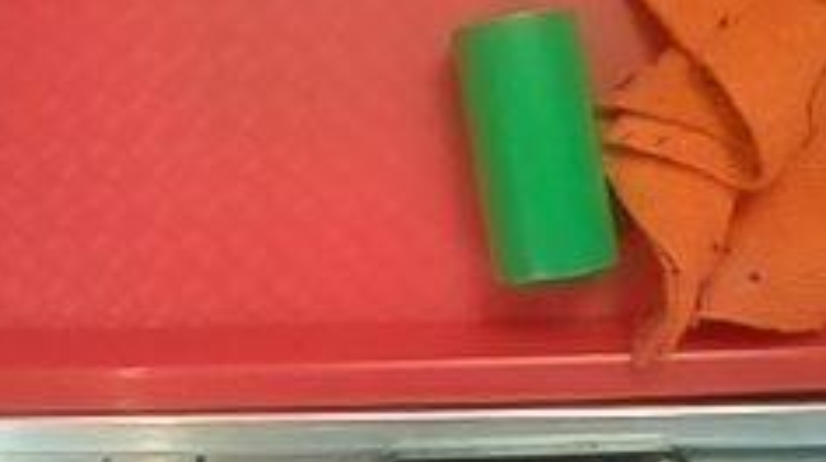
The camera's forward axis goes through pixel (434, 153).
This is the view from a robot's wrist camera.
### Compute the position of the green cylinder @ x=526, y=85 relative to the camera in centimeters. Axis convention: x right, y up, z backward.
[2.0, 1.5, -25.2]

